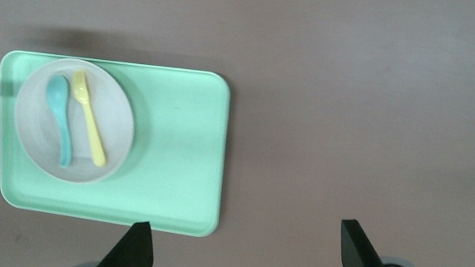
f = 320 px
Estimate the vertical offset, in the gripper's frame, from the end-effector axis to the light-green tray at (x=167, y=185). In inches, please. The TCP, moving up or down in the gripper's own frame to center on the light-green tray at (x=167, y=185), needs to go 4.1 inches down.
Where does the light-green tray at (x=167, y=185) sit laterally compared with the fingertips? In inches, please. 5.9 inches left to line up with the light-green tray at (x=167, y=185).
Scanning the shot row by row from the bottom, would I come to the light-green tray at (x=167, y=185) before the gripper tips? No.
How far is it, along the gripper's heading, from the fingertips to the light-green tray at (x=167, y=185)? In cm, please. About 35.1 centimetres along the axis.
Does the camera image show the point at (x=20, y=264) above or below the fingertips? In the camera image, the point at (x=20, y=264) is below the fingertips.
